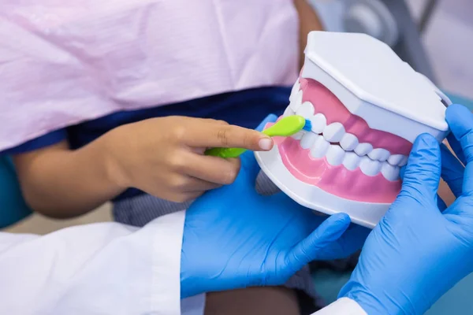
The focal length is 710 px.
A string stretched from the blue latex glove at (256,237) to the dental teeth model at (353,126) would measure 153 millimetres.
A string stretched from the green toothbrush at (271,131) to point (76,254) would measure 215 millimetres.
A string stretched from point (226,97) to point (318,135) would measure 202 millimetres.
